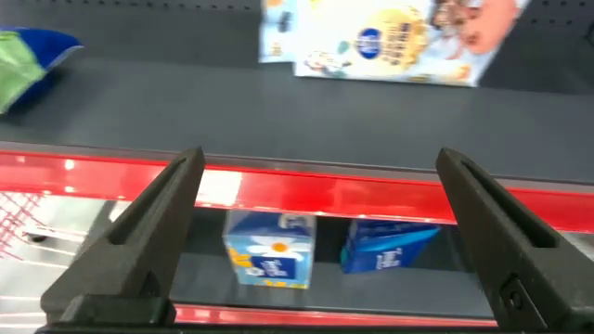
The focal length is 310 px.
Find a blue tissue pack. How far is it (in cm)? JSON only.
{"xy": [384, 245], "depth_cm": 53.2}
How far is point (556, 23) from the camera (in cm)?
44.4
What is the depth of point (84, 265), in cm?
7.0
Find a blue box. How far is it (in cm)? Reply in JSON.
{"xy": [269, 239], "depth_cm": 46.0}
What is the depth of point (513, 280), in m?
0.08
